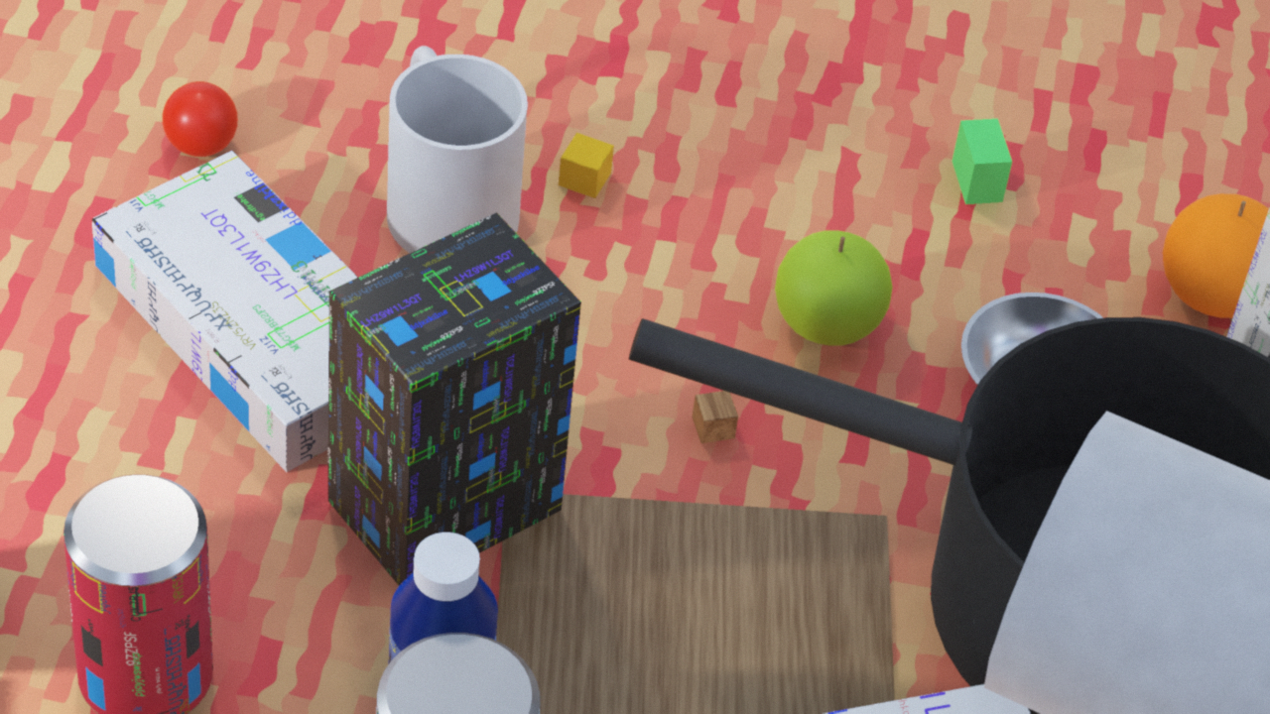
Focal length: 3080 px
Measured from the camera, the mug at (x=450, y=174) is 1.7 m away.
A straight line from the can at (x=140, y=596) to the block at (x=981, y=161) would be 0.6 m long.
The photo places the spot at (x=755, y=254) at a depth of 1.7 m.
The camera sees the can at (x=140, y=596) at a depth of 1.4 m.
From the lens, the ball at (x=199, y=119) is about 1.7 m away.
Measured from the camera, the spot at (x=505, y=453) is 1.5 m away.
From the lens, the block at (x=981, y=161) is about 1.8 m away.
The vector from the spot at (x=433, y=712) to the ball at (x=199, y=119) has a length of 0.5 m.
